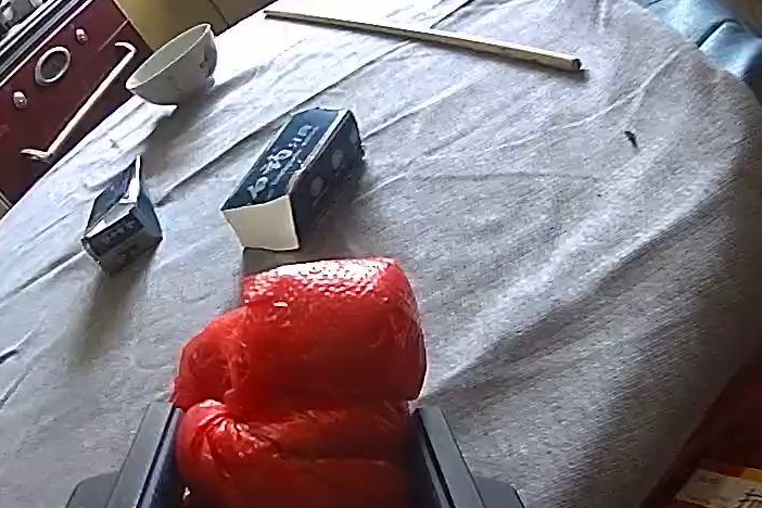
[request] The blue toothpaste carton at (315, 152) — how long is it?
[reply] approx. 10.4 cm
[request] What's the distance from my viewpoint to the blue toothpaste carton at (315, 152)?
[reply] approx. 38.6 cm
[request] Is the blue toothpaste carton at (315, 152)'s width under 8 cm? (Y/N)
[reply] Y
